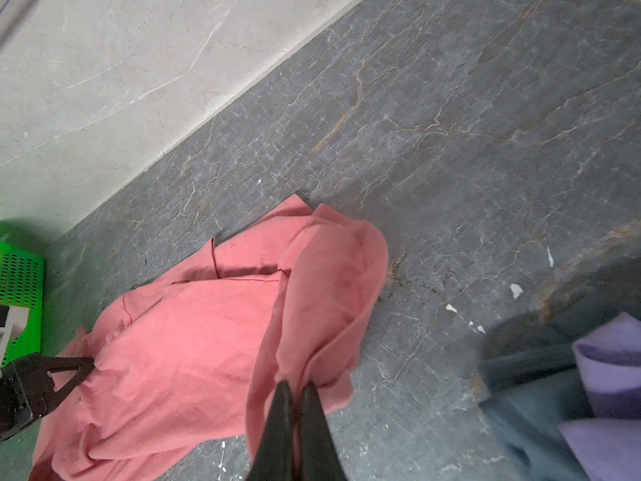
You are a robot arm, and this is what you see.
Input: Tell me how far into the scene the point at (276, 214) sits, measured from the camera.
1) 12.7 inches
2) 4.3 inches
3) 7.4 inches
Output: 1
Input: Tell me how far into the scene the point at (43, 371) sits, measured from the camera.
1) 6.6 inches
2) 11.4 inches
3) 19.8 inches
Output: 2
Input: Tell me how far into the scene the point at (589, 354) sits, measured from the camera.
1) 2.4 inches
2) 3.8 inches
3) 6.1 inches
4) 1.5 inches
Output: 3
